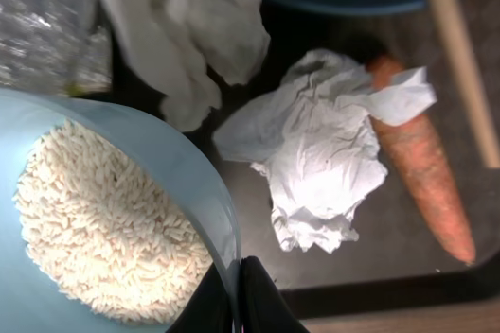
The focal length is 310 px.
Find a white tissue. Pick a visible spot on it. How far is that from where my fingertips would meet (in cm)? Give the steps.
Where the fingertips would meet: pixel (230, 271), depth: about 9.5 cm
White tissue: pixel (299, 132), depth: about 13.4 cm
Ahead = object depth - fingertip depth = 13.4 - 9.5 = 3.9 cm
Right of the fingertips: about 3.0 cm
Down from the fingertips: about -4.7 cm
Straight-line distance = sqrt(ahead^2 + right^2 + down^2) = sqrt(3.9^2 + 3.0^2 + (-4.7)^2) = 6.8 cm
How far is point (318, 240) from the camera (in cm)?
15.9
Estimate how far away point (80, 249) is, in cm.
11.7
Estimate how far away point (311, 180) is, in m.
0.147
